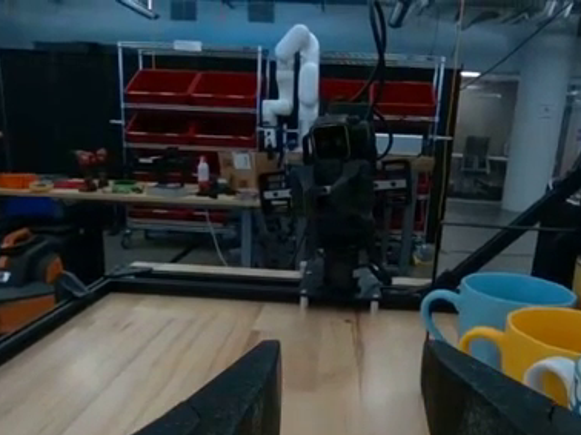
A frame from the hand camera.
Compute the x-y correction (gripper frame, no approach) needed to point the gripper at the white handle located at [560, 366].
right 12.2 centimeters and down 8.0 centimeters
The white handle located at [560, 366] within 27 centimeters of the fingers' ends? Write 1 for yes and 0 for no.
1
